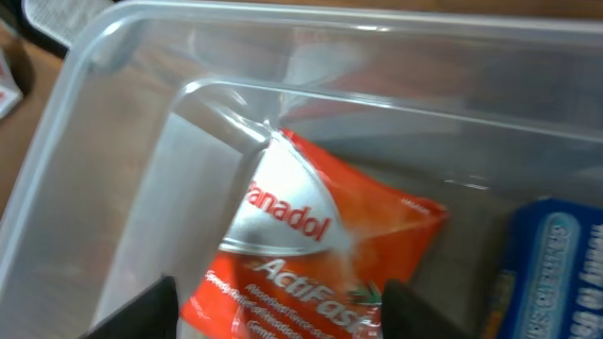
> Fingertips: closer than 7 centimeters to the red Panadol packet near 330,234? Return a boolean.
true
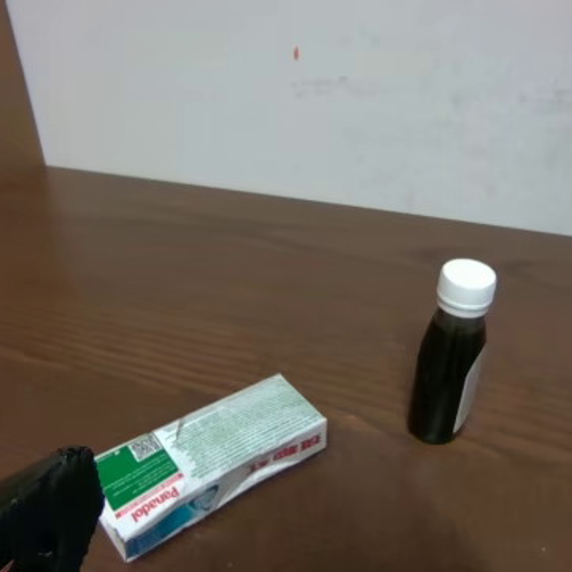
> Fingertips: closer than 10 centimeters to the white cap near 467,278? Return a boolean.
false
